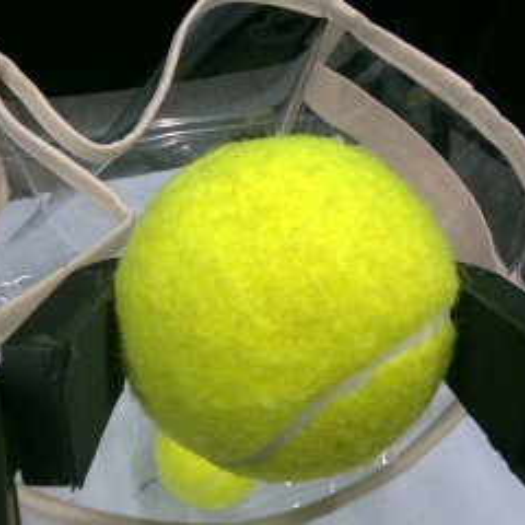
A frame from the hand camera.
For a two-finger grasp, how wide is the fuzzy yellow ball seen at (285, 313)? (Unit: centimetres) Looks like 5.9 cm.
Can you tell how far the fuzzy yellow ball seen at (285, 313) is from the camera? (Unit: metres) 0.070 m, roughly.
